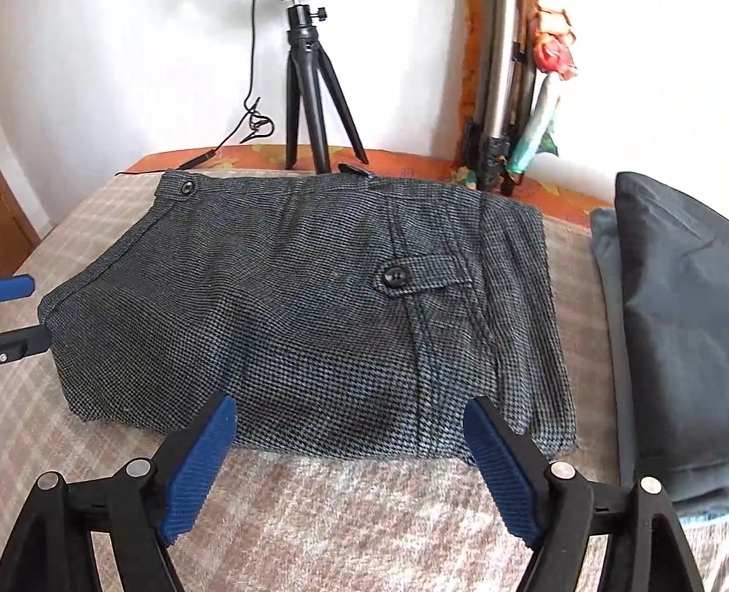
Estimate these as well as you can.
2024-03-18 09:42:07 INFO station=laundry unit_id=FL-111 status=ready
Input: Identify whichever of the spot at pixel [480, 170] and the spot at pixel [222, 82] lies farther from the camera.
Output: the spot at pixel [222, 82]
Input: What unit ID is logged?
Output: FL-111
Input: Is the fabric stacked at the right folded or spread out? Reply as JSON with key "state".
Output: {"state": "folded"}
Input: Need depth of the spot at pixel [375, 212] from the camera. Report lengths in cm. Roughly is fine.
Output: approximately 27 cm
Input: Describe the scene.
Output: A dark grey houndstooth garment with black buttons lies on a beige checked cloth, with blue-padded black gripper fingers in front of it. A small black tripod and some poles stand behind it against a white wall. More dark folded fabric is stacked on the right.
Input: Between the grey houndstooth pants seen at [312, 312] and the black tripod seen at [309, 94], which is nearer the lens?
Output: the grey houndstooth pants
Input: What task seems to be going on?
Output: Folding clothes
